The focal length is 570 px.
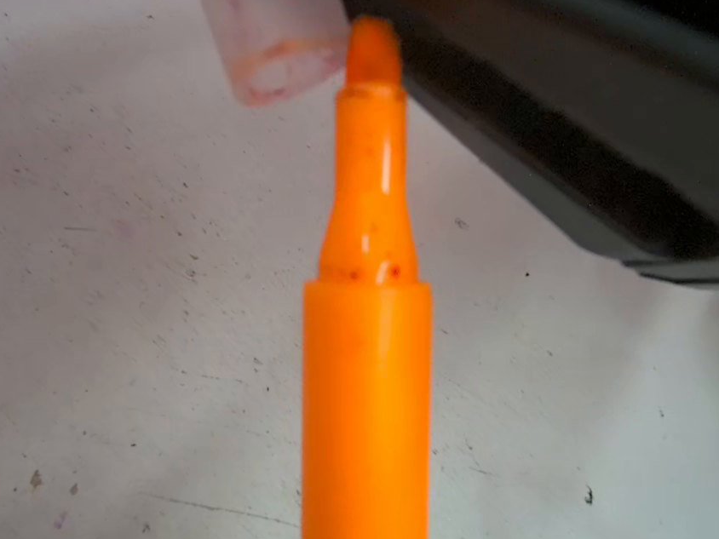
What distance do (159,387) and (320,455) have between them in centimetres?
12.5

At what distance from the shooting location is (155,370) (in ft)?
0.564

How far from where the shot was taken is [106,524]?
14.6cm

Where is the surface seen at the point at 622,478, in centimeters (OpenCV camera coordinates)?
(11.1, 8.3, 23.8)

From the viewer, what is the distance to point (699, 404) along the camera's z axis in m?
0.287

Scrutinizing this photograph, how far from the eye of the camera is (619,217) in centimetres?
7.9

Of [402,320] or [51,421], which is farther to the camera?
[51,421]

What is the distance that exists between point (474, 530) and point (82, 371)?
13.7cm

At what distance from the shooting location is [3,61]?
20.3 cm

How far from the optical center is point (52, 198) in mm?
185

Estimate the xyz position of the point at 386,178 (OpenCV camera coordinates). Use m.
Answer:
(0.003, -0.009, 0.062)

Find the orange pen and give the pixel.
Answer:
(365, 426)

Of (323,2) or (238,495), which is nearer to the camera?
(323,2)

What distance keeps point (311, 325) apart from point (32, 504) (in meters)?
0.122

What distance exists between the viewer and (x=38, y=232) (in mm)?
177

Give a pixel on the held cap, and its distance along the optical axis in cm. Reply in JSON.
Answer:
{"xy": [281, 17], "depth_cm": 6.6}

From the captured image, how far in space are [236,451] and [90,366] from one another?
0.159 ft

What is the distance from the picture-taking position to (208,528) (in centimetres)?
15.7
